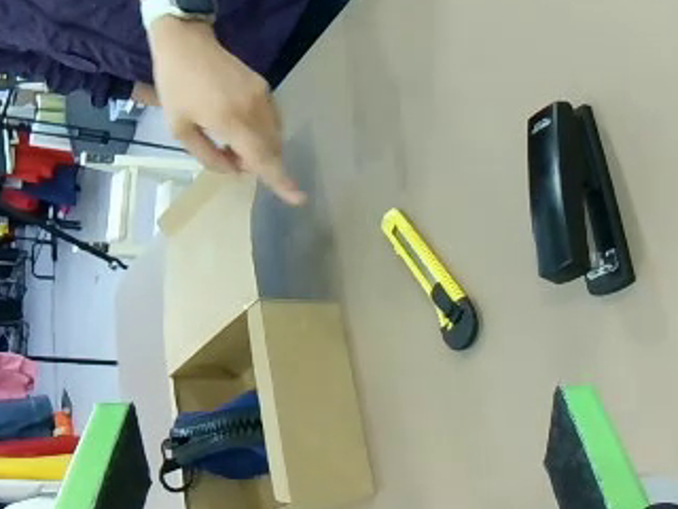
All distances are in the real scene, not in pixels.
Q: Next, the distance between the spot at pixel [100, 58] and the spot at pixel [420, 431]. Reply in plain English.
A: The spot at pixel [100, 58] and the spot at pixel [420, 431] are 53.6 centimetres apart.
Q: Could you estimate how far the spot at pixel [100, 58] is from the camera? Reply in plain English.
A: The range from the camera to the spot at pixel [100, 58] is 81.7 centimetres.
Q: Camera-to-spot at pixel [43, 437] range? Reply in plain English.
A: The range from the camera to the spot at pixel [43, 437] is 208.8 centimetres.
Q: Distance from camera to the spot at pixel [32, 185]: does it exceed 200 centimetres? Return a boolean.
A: true
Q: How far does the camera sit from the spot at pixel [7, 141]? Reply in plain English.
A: The depth at the spot at pixel [7, 141] is 451.2 centimetres.
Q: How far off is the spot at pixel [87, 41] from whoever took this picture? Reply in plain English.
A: In this image, the depth of the spot at pixel [87, 41] is roughly 79.3 centimetres.
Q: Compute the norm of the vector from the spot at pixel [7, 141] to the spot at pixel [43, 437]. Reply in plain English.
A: Straight-line distance, the spot at pixel [7, 141] to the spot at pixel [43, 437]: 299.1 centimetres.
